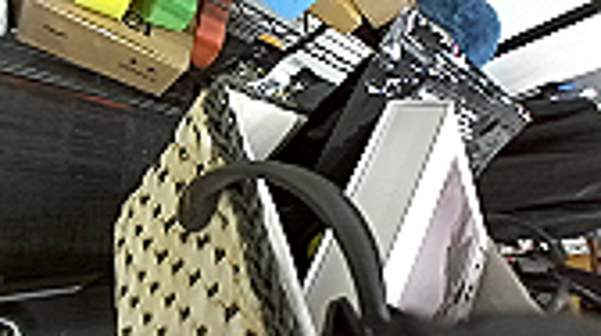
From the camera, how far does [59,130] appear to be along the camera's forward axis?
77.9cm

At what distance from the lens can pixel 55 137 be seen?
2.529 ft

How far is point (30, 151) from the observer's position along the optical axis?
0.73 m

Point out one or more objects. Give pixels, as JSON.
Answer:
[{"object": "basket", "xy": [184, 269]}]

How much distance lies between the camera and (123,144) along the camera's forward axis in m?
0.88

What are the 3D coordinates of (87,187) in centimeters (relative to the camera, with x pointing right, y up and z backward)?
(-51.7, -2.7, -79.1)

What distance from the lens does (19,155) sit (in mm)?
713

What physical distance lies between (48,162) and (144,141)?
24.0cm

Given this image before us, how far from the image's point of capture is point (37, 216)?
2.313ft

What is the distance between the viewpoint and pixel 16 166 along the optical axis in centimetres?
70.4

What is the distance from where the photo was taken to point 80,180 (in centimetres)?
78.4

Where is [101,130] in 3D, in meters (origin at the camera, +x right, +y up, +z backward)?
(-0.517, 0.124, -0.850)
